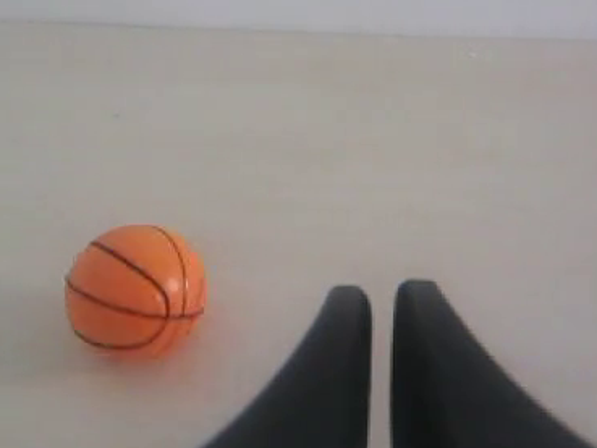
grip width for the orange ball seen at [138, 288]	6 cm
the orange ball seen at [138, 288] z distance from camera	35 cm
